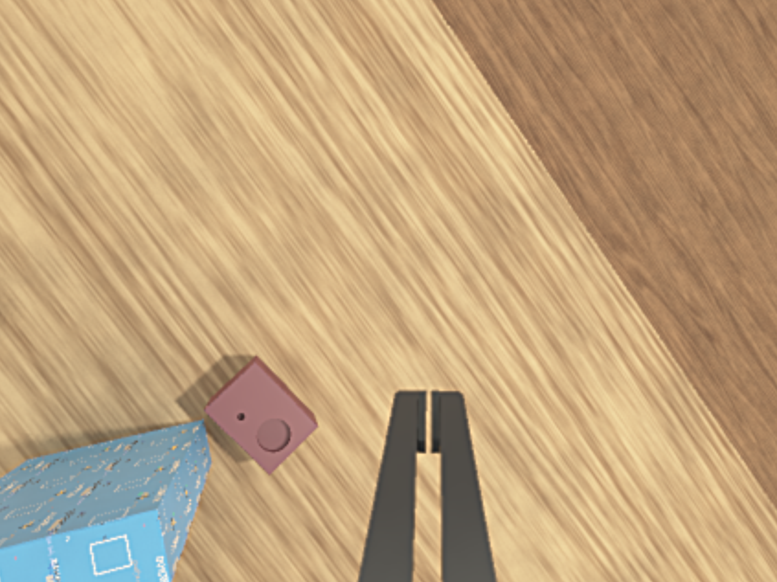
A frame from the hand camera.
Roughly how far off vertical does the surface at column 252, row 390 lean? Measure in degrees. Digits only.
90

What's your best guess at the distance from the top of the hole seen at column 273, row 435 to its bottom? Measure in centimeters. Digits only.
0.7

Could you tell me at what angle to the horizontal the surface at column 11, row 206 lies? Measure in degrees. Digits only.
0

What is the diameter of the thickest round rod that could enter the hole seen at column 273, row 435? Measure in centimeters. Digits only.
2.3

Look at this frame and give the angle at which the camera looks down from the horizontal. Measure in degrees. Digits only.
80

